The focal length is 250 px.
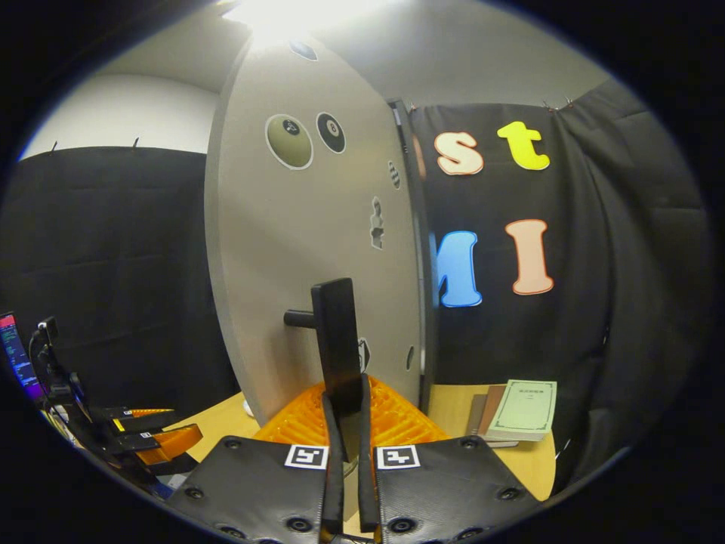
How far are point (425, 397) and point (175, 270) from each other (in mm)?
1007

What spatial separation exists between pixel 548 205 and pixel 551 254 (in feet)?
0.64

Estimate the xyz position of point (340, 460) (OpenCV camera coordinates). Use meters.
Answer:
(-0.007, 0.073, 0.058)

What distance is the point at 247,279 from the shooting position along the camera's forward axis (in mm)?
105

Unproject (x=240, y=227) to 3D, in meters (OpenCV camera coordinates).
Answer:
(-0.058, -0.024, 0.103)

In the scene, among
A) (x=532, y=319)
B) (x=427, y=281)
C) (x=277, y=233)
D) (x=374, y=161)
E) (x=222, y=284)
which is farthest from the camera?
(x=532, y=319)

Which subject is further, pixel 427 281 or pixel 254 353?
pixel 427 281

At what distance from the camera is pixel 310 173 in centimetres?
14.8

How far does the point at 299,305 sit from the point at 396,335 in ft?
0.51

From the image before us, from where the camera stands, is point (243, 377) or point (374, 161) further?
point (374, 161)

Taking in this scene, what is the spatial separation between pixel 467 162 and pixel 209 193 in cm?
90.1

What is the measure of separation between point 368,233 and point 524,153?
0.89m

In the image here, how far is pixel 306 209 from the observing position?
0.14 meters

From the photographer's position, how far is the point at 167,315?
2.444 feet

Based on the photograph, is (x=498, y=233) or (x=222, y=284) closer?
(x=222, y=284)

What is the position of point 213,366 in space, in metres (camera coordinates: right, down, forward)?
(-0.630, 0.452, 0.806)

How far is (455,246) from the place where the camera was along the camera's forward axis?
2.518 ft

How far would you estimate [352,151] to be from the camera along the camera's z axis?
0.649ft

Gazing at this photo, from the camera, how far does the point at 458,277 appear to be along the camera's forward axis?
0.76 metres

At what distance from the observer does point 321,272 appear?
15.2cm

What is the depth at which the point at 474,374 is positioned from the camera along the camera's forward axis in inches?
29.30

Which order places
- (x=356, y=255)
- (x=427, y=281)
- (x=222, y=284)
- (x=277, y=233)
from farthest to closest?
(x=427, y=281), (x=356, y=255), (x=277, y=233), (x=222, y=284)

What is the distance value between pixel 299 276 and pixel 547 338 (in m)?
0.89
